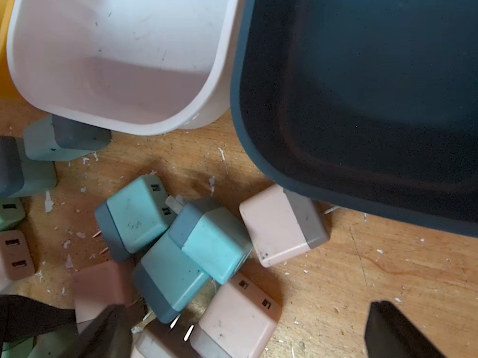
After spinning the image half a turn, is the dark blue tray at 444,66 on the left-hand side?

yes

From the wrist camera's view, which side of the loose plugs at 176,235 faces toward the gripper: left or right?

right

